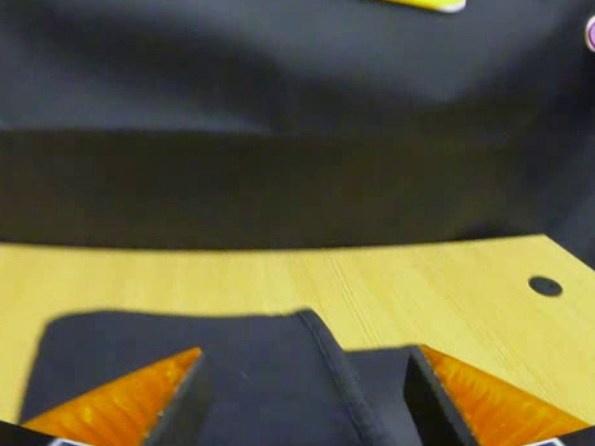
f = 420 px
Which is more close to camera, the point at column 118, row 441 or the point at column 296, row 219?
point at column 118, row 441
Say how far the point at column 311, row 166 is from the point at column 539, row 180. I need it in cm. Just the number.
36.8
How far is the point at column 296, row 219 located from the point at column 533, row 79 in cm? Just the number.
36.6
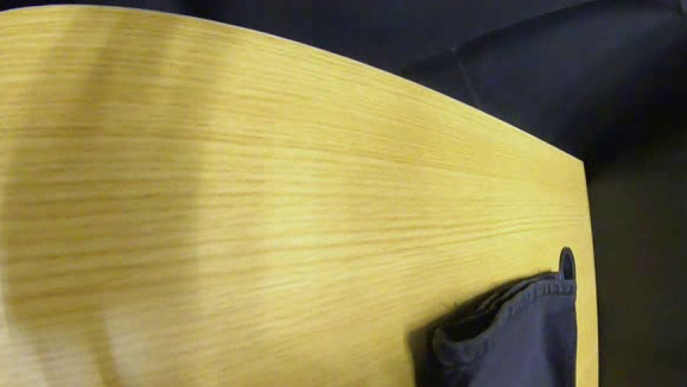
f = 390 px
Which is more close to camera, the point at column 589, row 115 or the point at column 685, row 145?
point at column 685, row 145
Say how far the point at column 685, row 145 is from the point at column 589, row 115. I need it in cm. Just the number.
14.0
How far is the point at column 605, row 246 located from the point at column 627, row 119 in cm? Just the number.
19.7
